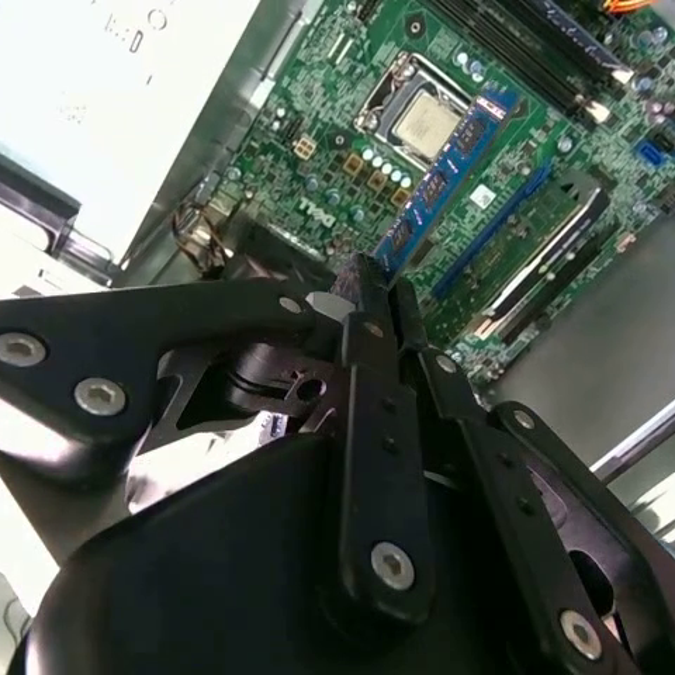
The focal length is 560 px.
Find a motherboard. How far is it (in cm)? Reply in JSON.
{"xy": [585, 162], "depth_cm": 34.1}
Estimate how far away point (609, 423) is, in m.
0.281
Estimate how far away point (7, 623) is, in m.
1.795
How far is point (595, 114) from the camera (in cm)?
31.1
